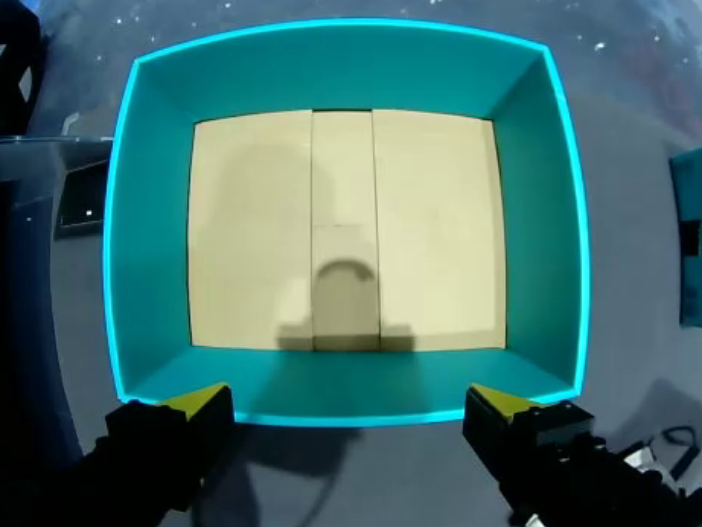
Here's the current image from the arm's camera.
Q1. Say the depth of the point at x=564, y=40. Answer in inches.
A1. That's 13.3 in.

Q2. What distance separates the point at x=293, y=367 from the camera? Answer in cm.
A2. About 27.9 cm.

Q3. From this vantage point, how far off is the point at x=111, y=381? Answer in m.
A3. Looks like 0.335 m.

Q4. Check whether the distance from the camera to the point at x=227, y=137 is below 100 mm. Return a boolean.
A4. false

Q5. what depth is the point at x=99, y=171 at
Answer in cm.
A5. Somewhere near 34.0 cm.

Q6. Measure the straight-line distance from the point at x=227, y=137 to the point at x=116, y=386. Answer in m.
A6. About 0.283 m, straight-line.

